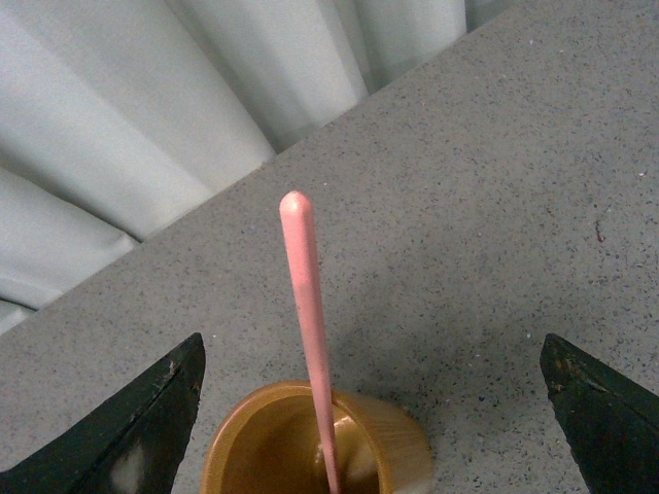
Operator: Depth-wise, the spot at (446, 327) or the spot at (59, 347): which comes first?
(A) the spot at (59, 347) (B) the spot at (446, 327)
Robot: (B)
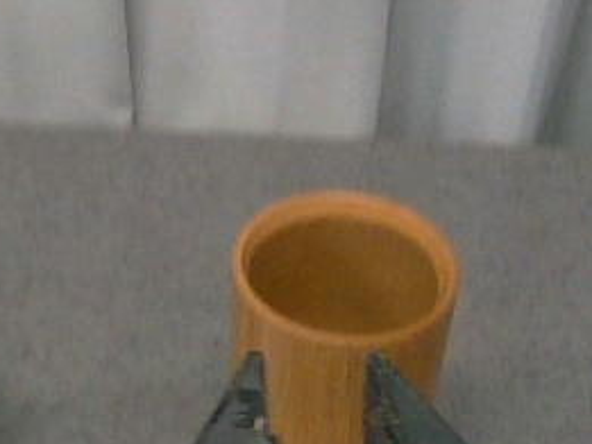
Operator: Depth-wise, the spot at (459, 152) or the spot at (132, 354): which comes first?
(A) the spot at (459, 152) (B) the spot at (132, 354)
Robot: (B)
